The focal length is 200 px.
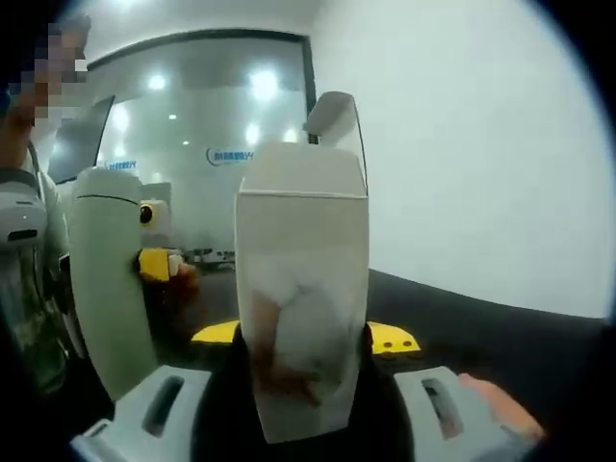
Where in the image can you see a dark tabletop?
[481, 327]

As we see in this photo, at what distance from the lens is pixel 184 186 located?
84.2 centimetres

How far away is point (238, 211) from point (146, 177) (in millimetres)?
1061

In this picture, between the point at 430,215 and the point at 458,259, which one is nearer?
the point at 458,259

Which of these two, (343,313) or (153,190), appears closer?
(343,313)

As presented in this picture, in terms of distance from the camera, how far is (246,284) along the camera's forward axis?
0.280 feet

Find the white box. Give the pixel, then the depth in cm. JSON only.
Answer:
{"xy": [303, 289], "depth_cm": 8.8}

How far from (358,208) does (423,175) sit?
18.32 inches

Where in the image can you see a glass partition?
(221,144)

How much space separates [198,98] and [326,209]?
3.881ft

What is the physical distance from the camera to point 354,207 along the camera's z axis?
93 mm

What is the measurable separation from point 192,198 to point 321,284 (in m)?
0.965

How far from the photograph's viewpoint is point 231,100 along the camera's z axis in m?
0.888

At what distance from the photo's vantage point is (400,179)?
20.75 inches

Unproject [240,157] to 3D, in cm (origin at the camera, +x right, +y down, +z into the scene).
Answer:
(-32.7, -36.3, 92.5)

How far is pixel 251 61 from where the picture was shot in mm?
900

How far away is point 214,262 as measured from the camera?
2.970 feet

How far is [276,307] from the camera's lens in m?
0.086

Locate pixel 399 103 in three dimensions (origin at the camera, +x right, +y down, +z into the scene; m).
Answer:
(0.277, -0.378, 0.472)

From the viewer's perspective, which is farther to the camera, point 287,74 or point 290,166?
point 287,74
